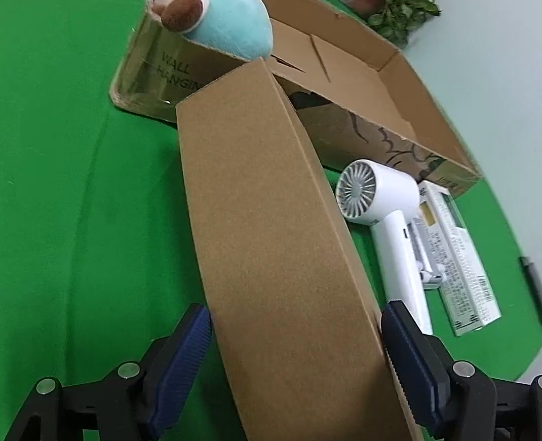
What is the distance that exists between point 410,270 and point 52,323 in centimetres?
25.6

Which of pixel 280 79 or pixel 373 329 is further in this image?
pixel 280 79

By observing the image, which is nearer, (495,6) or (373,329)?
(373,329)

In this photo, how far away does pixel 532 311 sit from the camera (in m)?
0.467

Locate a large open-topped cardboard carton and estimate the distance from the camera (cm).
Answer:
(376, 95), 52.2 cm

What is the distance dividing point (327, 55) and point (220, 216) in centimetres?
49.3

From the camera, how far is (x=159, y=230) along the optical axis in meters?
0.196

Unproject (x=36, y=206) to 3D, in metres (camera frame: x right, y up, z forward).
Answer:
(-0.152, 0.009, 0.159)

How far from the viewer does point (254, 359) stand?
0.111 m

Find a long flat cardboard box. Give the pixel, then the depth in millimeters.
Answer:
(291, 278), 114 millimeters

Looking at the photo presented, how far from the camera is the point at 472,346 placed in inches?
11.86

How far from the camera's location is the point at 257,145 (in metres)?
0.140

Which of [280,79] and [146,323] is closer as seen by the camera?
[146,323]

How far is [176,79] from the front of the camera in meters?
0.208

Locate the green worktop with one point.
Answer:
[17, 177]

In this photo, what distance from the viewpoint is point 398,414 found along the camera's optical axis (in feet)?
0.272

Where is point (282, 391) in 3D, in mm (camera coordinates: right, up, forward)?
(3, -63, 103)

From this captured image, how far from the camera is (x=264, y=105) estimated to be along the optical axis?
14.5cm

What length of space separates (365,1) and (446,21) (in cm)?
35.1

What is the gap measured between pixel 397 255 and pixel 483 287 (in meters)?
0.166

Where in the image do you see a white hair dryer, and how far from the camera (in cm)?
[392, 238], 25.5 cm
